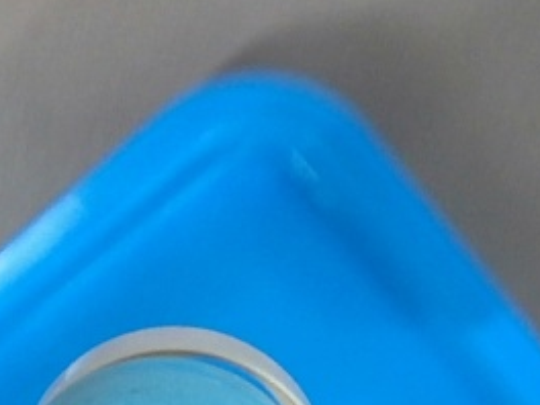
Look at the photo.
Q1. Distance between the tray at pixel [516, 397] and point [162, 340] please
A: 20.4 cm
B: 11.0 cm
A1. B

Q2. Please report the distance between the lens and the tray at pixel [516, 397].
A: 21.5 cm
B: 12.5 cm
A2. A

Q3. How far do you reckon point [381, 195] is from point [103, 205]?
A: 59.3 cm
B: 29.1 cm
C: 14.3 cm
D: 7.0 cm
A3. D

Q4. From this vantage point, how far off is point [156, 356]?
A: 7.1 cm
B: 13.8 cm
A4. B

Q5. Using depth, how far is point [156, 356] from point [289, 217]?
A: 10.1 cm
B: 6.3 cm
A5. A

Q6. Would you say point [234, 107] is behind point [289, 217], depth-wise, from the camera's view?
A: No
B: Yes
A6. A

Q7. Now find how far point [234, 107] is from point [19, 246].
A: 6.9 cm
B: 12.9 cm
A7. A

